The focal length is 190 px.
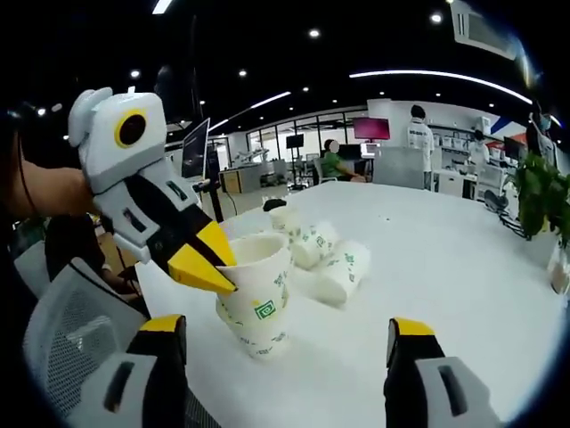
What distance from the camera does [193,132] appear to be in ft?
2.235

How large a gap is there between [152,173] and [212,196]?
72.0cm

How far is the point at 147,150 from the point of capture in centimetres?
10.8

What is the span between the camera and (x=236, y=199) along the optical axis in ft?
14.812

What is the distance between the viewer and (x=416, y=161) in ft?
3.918

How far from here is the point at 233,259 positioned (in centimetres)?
13.5

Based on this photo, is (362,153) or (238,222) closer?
(238,222)

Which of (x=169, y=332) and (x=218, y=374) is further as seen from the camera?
(x=218, y=374)

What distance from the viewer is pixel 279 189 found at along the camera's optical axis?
4.853 meters

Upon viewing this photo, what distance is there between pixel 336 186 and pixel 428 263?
81.7 cm

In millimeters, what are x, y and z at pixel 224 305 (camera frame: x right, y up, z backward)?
(-51, -63, -143)

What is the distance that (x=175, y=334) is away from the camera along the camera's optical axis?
0.072 m

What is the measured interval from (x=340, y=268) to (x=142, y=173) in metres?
0.252

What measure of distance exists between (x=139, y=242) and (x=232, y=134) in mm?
5929

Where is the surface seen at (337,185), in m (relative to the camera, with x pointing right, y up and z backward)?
(0.316, 0.279, -1.106)

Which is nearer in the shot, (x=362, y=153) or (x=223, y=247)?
(x=223, y=247)

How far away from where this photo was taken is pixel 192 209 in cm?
13.5

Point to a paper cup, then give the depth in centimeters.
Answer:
[258, 287], 13.3 centimeters

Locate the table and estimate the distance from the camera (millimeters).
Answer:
[427, 267], 282 millimeters
